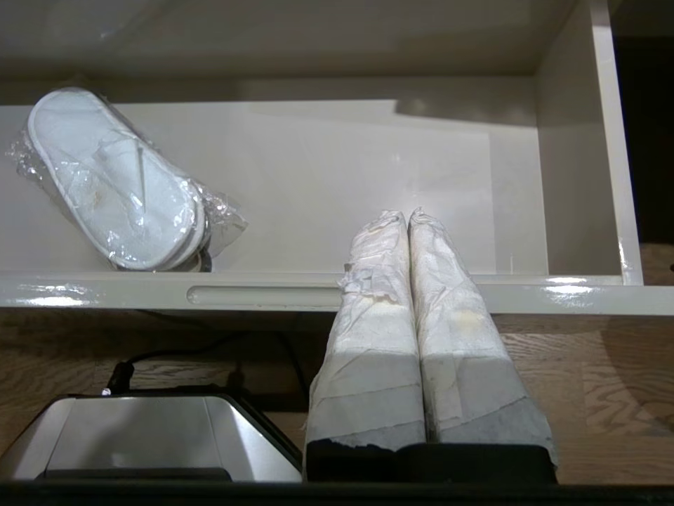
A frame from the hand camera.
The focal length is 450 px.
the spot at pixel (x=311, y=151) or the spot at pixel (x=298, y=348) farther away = The spot at pixel (x=298, y=348)
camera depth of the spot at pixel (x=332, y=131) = 53.7 centimetres
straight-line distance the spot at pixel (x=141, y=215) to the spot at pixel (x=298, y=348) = 46.8 centimetres
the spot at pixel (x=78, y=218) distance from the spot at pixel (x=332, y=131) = 29.5 centimetres
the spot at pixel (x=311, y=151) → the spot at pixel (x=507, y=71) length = 25.0 centimetres
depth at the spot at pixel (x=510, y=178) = 50.0 centimetres
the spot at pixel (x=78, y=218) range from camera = 50.7 centimetres
